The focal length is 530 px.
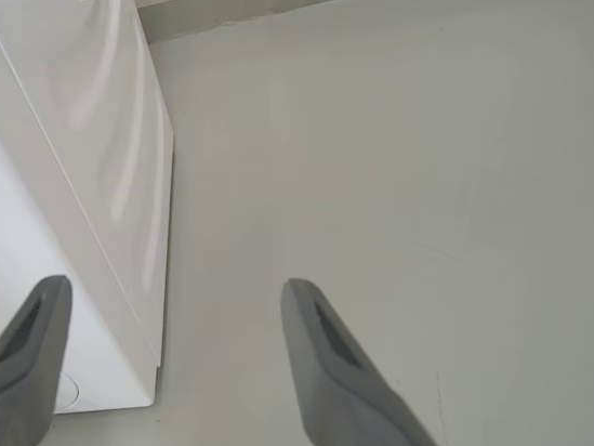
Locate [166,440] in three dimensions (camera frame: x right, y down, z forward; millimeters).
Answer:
(-103, 175, 432)

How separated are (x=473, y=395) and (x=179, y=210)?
0.340 m

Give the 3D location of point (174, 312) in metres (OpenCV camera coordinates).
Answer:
(-0.116, 0.087, 0.519)

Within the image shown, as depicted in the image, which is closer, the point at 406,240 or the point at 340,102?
the point at 406,240

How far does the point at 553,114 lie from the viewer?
25.89 inches

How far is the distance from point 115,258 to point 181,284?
16.7 centimetres

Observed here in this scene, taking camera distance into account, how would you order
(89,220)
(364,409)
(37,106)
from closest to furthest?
(364,409) < (37,106) < (89,220)

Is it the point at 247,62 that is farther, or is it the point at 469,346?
the point at 247,62

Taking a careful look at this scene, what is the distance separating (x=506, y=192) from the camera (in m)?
0.585

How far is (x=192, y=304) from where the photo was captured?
524 mm

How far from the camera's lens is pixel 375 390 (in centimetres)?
8.7

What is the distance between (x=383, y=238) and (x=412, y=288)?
0.064m

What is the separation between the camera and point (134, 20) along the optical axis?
574 mm

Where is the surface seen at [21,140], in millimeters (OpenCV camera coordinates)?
(-140, -43, 257)

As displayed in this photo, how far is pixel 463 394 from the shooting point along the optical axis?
44.5 centimetres

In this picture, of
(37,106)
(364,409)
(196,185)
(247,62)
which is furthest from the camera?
(247,62)

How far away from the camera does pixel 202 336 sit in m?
0.499

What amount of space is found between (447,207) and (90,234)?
1.199 ft

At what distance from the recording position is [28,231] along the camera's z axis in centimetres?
27.4

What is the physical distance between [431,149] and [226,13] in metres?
0.448

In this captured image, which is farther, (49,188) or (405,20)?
(405,20)

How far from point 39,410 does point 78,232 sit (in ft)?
0.857

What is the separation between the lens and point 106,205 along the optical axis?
38.0 centimetres
